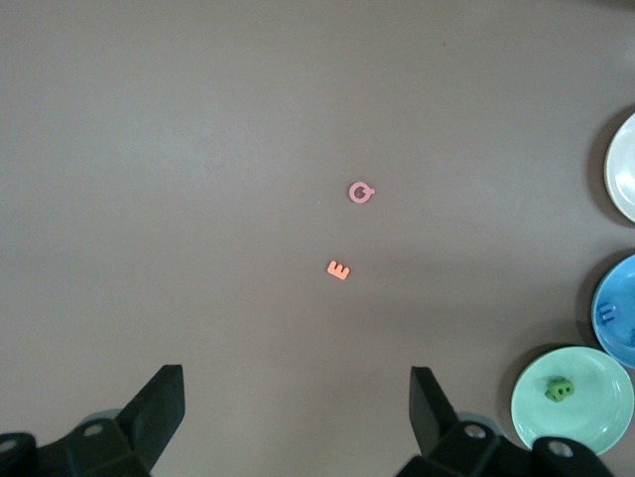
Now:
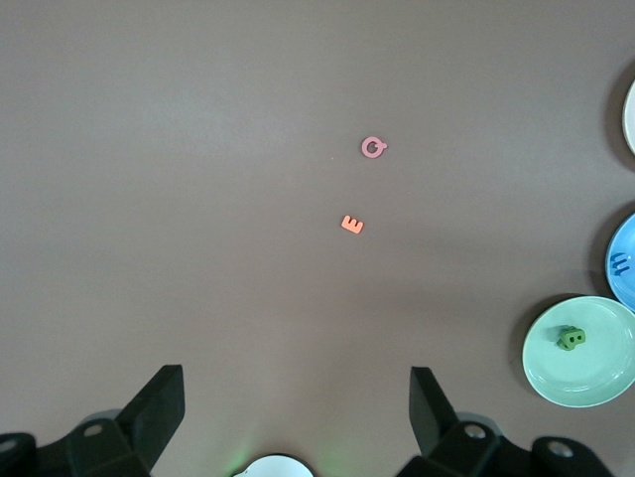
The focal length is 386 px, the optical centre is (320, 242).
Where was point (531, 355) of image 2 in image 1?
[519, 405]
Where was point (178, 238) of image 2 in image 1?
[154, 280]
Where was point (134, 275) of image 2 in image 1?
[105, 319]
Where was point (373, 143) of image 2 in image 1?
[361, 188]
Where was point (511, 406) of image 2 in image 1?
hidden
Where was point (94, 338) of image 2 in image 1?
[58, 387]
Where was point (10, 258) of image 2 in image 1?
out of view
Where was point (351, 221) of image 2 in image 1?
[337, 266]
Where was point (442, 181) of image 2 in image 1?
[429, 227]
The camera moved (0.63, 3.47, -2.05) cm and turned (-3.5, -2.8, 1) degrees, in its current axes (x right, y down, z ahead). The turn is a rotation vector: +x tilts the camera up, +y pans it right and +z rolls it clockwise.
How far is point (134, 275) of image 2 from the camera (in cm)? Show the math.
Same point in image 1: (105, 319)
Lens distortion: small
With the camera's turn undone = (105, 319) rotated by (3.5, 2.8, -1) degrees = (132, 297)
Disparity in y = 297 − 275 = 22 px
Pixels from centre = 297 − 242 = 55 px
Depth = (focal length × move down − pixels from centre × move ahead) / disparity = (386 × 3.47 − 55 × (-2.05)) / 22 = (1339.42 − (-112.75)) / 22 = 1452.17 / 22 = 66.0 cm
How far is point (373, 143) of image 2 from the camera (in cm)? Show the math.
Same point in image 1: (361, 188)
Lens distortion: small
With the camera's turn undone = (361, 188) rotated by (3.5, 2.8, -1) degrees = (380, 162)
Disparity in y = 162 − 143 = 19 px
Pixels from centre = 162 − 242 = -80 px
Depth = (focal length × move down − pixels from centre × move ahead) / disparity = (386 × 3.47 − (-80) × (-2.05)) / 19 = (1339.42 − 164) / 19 = 1175.42 / 19 = 61.9 cm
